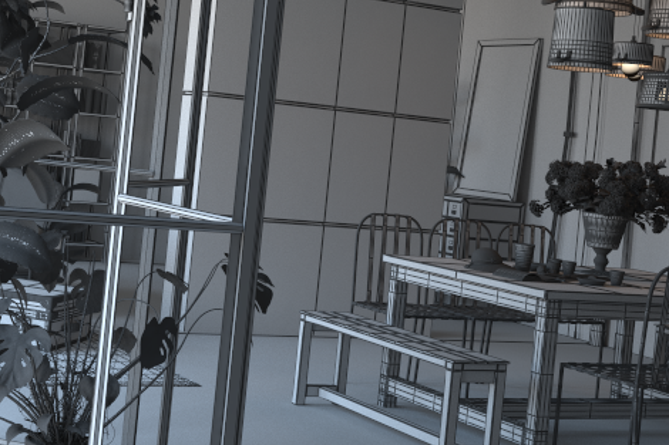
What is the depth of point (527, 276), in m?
5.999
